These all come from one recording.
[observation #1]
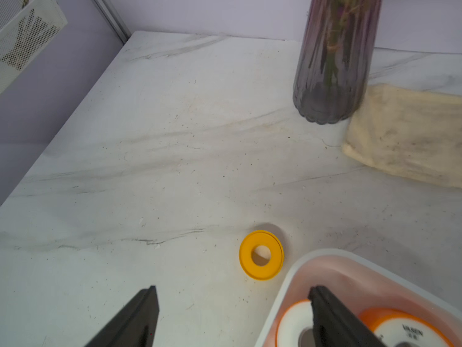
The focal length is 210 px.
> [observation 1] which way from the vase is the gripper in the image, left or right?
left
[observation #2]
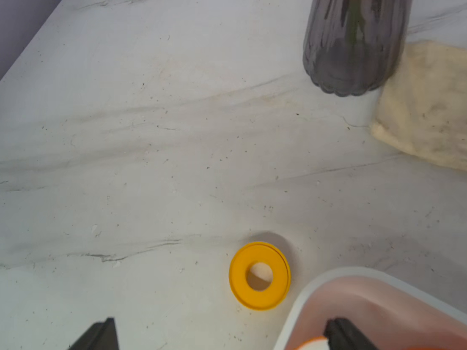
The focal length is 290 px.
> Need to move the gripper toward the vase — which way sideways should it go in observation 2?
right
